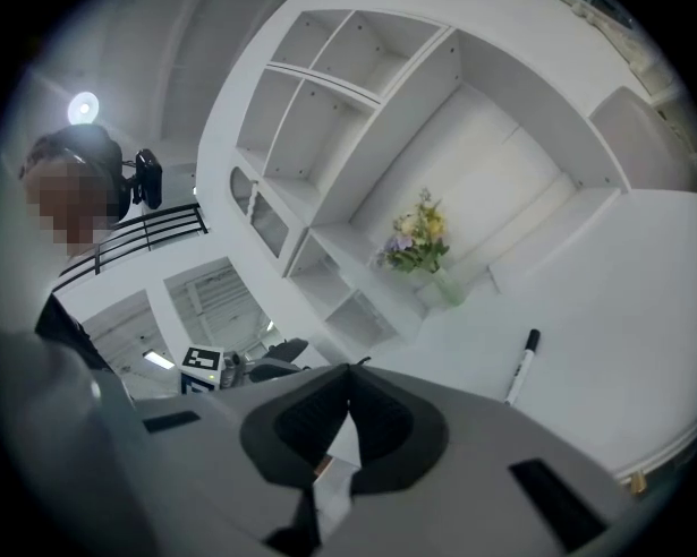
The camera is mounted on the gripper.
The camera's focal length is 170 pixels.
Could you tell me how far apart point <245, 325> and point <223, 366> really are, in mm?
4682 millimetres
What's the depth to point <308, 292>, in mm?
726 millimetres
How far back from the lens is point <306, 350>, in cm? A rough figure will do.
100 centimetres
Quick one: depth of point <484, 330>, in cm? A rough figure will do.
29 centimetres
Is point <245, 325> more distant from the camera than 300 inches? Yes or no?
no
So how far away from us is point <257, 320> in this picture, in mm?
4437 millimetres
